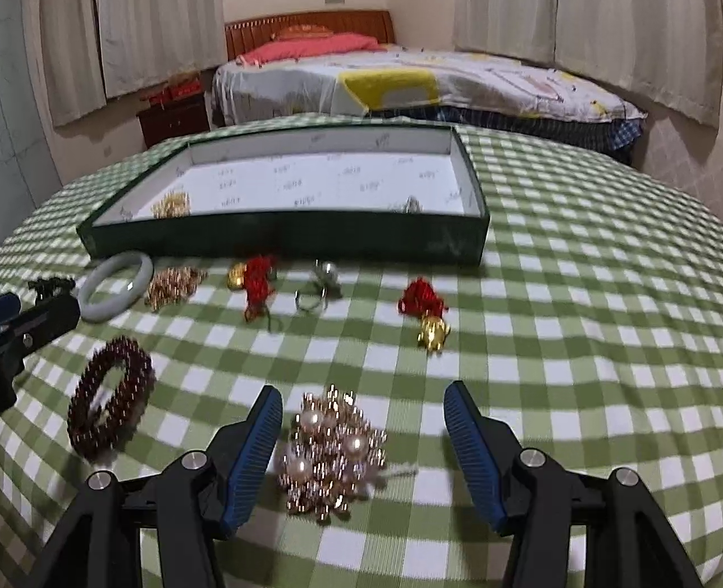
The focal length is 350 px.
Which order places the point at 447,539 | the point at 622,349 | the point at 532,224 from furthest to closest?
the point at 532,224 → the point at 622,349 → the point at 447,539

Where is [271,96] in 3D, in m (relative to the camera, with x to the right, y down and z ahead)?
(-0.264, -0.589, 0.877)

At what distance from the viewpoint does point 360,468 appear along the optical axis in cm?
11.1

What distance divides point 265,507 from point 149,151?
658mm

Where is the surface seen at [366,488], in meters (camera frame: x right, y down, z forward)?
(0.002, 0.069, 0.109)

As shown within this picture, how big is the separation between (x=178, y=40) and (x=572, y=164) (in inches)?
99.62

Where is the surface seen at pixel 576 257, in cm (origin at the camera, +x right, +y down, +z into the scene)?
(15.2, -2.7, 20.8)

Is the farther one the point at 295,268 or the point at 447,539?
the point at 295,268

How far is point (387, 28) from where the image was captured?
226.6 cm

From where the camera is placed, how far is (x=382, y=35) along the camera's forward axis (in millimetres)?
2288

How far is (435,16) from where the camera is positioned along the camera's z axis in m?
1.85

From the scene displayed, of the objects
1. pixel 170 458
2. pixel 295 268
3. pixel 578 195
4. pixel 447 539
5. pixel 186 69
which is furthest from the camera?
pixel 186 69

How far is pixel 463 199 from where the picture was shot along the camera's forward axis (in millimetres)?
256

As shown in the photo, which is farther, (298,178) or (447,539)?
(298,178)

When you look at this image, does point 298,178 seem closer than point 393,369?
No

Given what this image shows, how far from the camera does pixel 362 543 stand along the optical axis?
0.09 m

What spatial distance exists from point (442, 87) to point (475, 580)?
0.78m

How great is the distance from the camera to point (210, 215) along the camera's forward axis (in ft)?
0.66

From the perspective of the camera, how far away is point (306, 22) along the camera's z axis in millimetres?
1993

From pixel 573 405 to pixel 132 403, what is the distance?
202 mm

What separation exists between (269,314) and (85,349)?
130mm

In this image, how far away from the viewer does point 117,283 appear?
0.703 ft

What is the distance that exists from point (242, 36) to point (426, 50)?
1.32 metres
